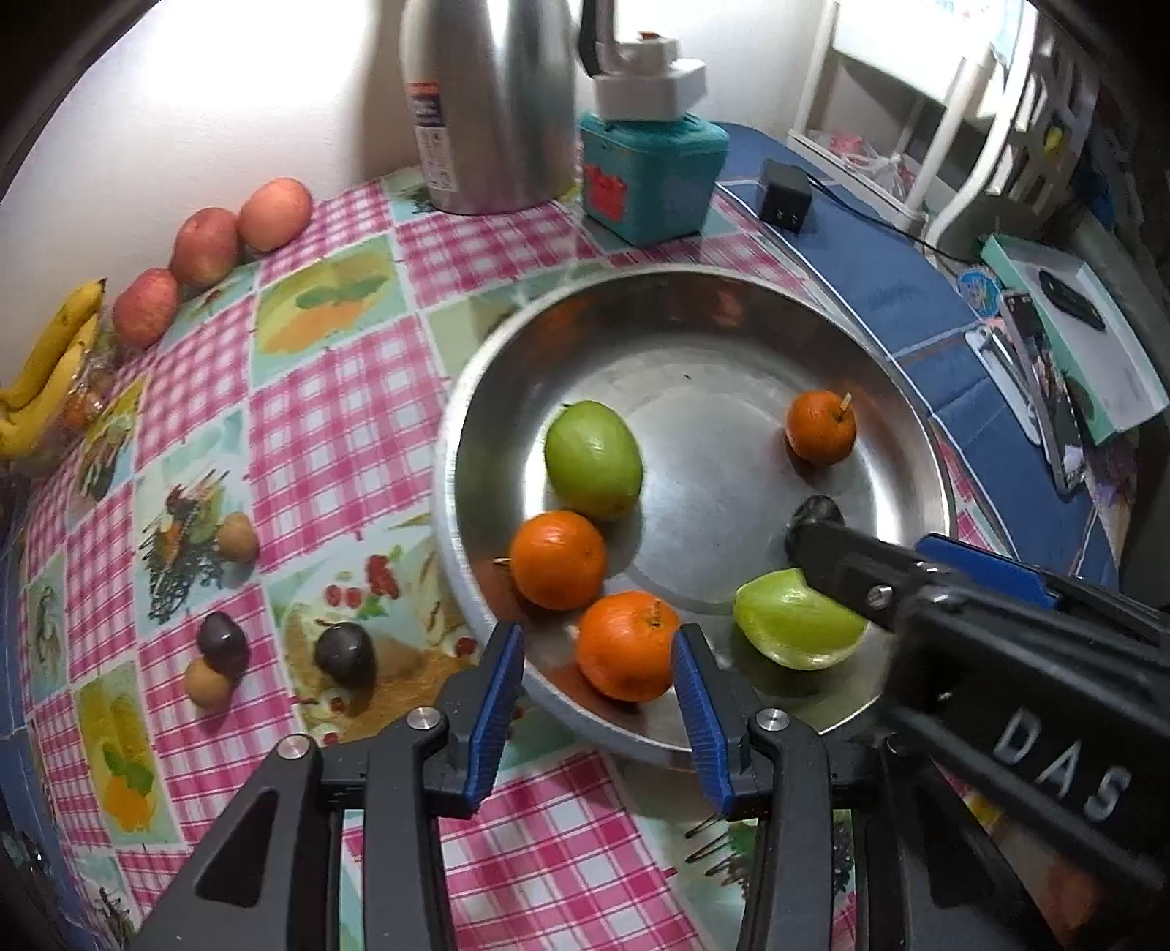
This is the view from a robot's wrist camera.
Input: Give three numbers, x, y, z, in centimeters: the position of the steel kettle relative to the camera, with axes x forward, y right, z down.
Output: (23.5, -6.3, -24.6)
